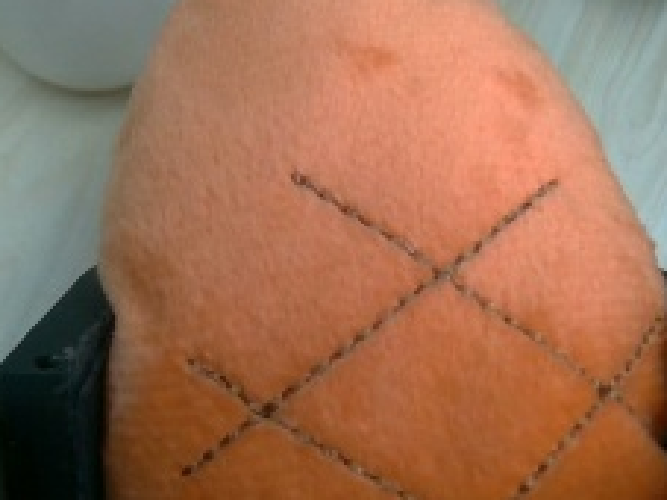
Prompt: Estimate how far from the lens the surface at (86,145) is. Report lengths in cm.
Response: 20.8 centimeters from the camera.

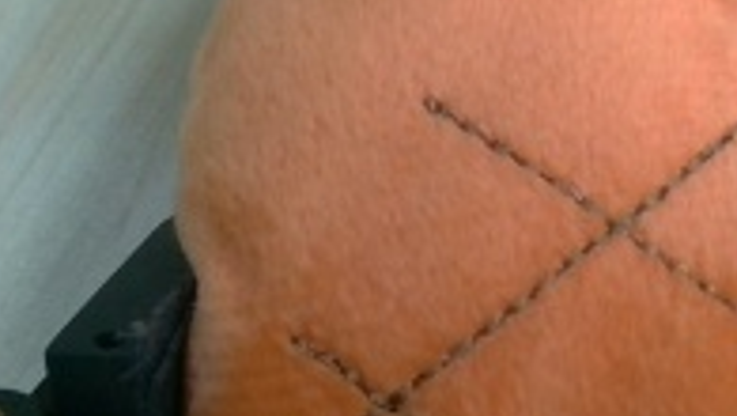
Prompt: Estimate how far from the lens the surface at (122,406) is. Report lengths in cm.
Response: 6.9 centimeters from the camera.

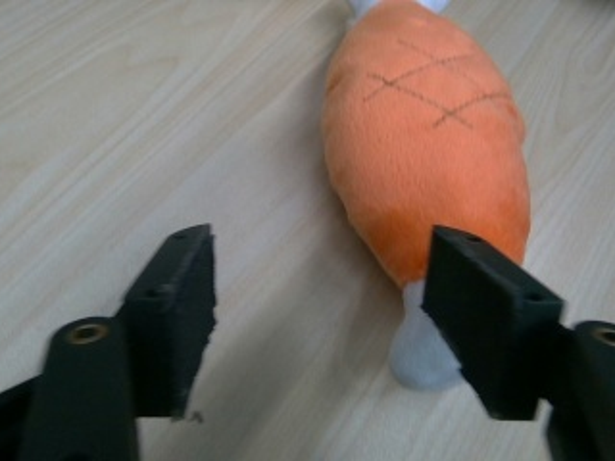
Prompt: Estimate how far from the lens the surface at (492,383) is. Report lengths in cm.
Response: 7.7 centimeters from the camera.

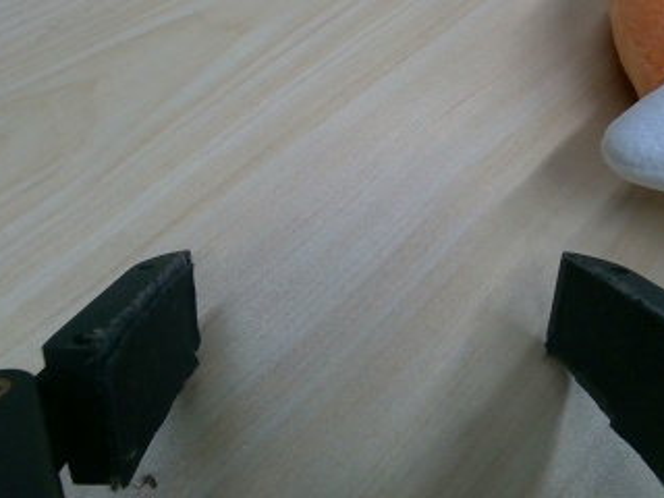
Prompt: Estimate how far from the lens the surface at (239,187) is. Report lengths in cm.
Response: 12.6 centimeters from the camera.

